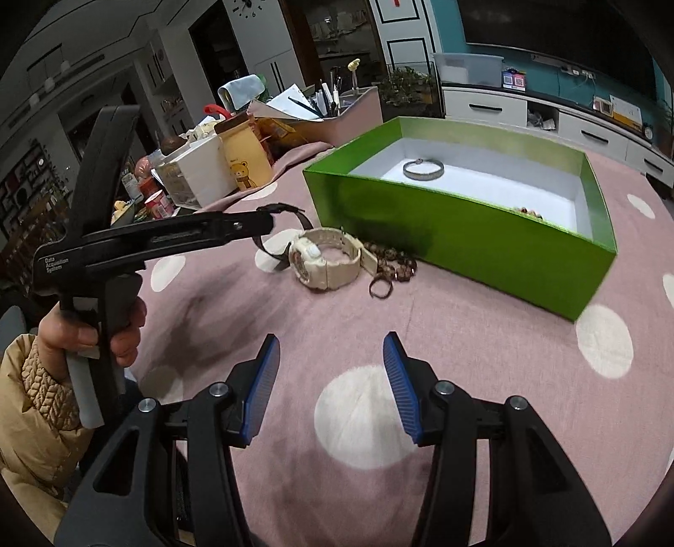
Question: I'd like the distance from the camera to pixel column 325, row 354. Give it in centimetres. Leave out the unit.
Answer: 18.2

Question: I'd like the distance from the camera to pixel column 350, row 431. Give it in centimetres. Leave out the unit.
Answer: 13.9

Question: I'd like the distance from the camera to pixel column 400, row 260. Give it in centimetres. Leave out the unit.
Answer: 22.2

